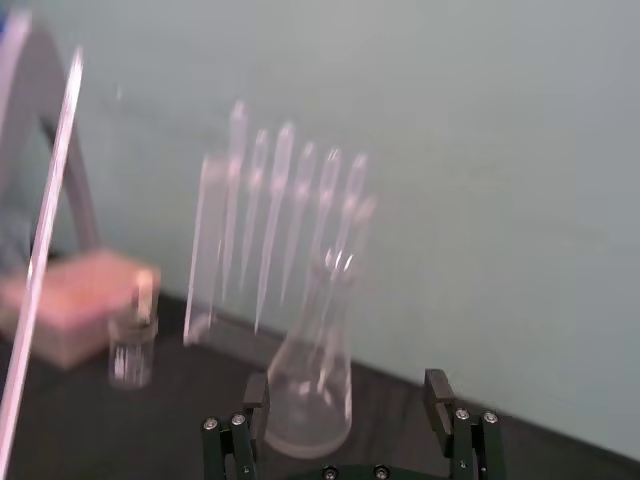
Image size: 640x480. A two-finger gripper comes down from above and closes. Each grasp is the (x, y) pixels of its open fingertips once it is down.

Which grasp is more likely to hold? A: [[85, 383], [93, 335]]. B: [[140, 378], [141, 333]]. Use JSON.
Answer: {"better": "B", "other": "slips"}

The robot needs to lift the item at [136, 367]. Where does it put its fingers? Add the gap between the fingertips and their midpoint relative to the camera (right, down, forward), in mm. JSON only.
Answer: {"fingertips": [[94, 357], [167, 352]], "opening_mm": 60, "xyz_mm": [-171, 97, 350]}

